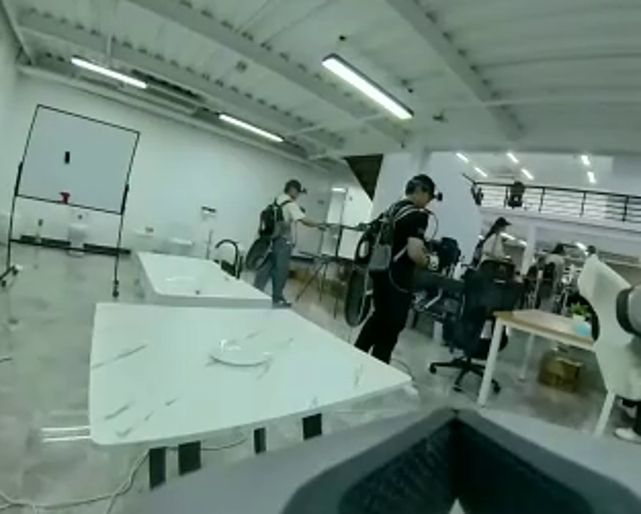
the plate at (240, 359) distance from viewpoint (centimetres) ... 80.2
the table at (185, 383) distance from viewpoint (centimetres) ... 64.2
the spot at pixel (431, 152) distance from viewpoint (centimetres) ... 434.3
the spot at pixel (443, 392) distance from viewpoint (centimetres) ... 228.8
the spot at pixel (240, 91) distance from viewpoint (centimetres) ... 485.9
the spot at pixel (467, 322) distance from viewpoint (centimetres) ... 230.0
